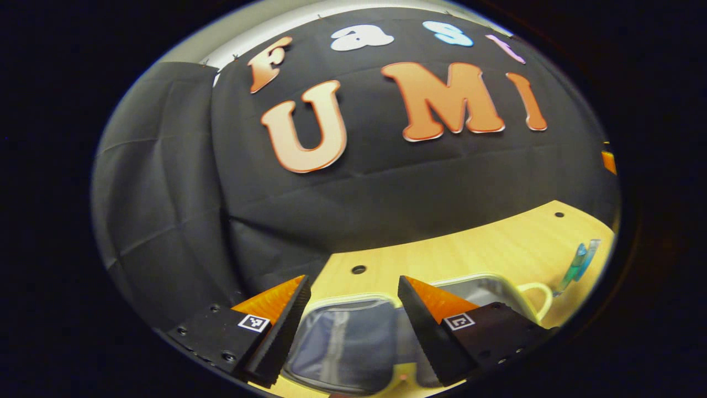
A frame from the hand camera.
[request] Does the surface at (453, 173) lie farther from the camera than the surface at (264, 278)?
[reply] No.
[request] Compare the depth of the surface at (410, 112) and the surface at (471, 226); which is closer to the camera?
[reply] It's the surface at (410, 112).
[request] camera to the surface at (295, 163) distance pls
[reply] It's 0.583 m away.
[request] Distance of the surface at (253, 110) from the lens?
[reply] 0.537 m, roughly.
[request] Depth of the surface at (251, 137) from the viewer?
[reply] I'd estimate 0.565 m.
